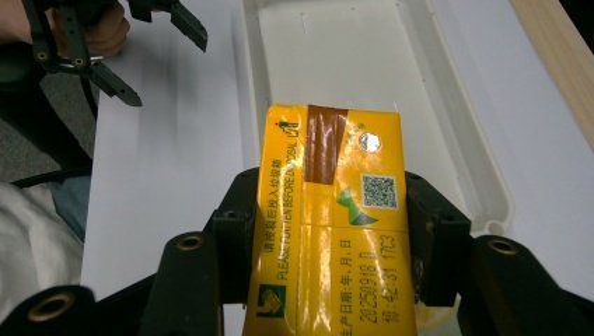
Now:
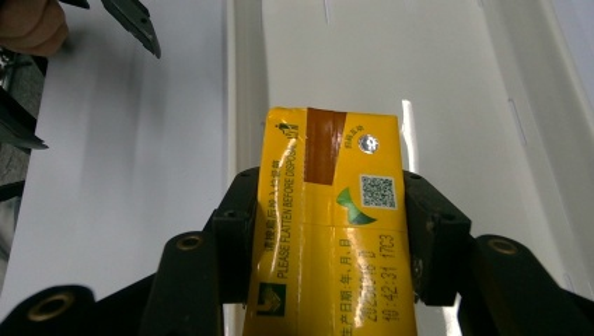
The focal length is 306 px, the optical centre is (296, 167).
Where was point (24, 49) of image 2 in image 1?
[99, 50]
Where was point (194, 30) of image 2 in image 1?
[212, 40]
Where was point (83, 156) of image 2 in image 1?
[137, 126]
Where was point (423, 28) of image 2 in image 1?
[371, 40]
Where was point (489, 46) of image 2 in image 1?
[412, 51]
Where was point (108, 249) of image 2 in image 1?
[164, 186]
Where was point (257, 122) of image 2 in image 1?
[265, 98]
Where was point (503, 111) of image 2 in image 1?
[422, 90]
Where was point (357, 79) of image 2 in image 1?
[329, 72]
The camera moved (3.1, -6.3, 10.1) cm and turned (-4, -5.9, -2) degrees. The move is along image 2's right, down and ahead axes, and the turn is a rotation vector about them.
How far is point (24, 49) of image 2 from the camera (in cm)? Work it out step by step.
Same point in image 1: (99, 50)
Lens distortion: small
Without the rotation = (99, 50) rotated by (4, 5.9, 2) degrees = (140, 26)
Disparity in x = 140 - 24 = 116 px
Pixels from centre = 140 - 296 = -156 px
Depth = (focal length * move right - pixels from centre * move ahead) / disparity = (306 * 3.1 - (-156) * 10.1) / 116 = (948.6 - (-1575.6)) / 116 = 2524.2 / 116 = 21.8 cm
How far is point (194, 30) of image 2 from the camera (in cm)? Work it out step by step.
Same point in image 1: (212, 40)
Lens distortion: small
Without the rotation = (212, 40) rotated by (4, 5.9, 2) degrees = (248, 15)
Disparity in x = 248 - 194 = 54 px
Pixels from centre = 248 - 296 = -48 px
Depth = (focal length * move right - pixels from centre * move ahead) / disparity = (306 * 3.1 - (-48) * 10.1) / 54 = (948.6 - (-484.8)) / 54 = 1433.4 / 54 = 26.5 cm
